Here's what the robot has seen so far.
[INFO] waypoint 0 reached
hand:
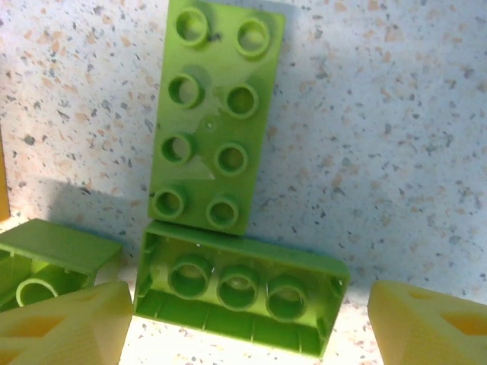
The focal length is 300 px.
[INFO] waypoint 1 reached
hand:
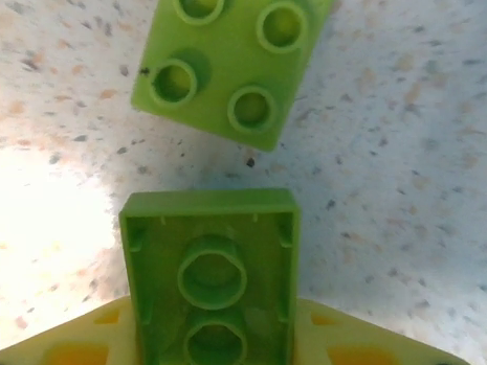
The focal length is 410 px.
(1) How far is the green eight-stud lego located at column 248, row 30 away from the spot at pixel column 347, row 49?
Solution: 2.4 cm
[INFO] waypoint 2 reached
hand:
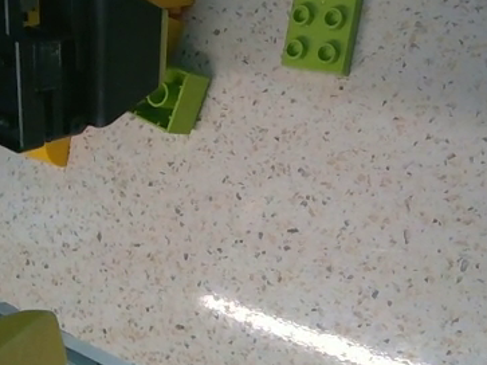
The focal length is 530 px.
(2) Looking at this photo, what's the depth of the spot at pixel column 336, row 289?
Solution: 24.6 cm
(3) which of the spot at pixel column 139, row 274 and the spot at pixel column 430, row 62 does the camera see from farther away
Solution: the spot at pixel column 139, row 274
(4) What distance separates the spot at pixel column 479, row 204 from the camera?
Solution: 21.3 cm
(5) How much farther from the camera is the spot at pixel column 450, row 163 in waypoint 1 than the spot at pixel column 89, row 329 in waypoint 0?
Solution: 2.8 cm
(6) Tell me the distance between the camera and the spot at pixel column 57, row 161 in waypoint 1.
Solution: 9.4 cm
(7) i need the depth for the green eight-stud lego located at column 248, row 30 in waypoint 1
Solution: 7.9 cm
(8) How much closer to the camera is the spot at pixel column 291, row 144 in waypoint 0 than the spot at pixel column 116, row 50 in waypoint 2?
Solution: 11.6 cm
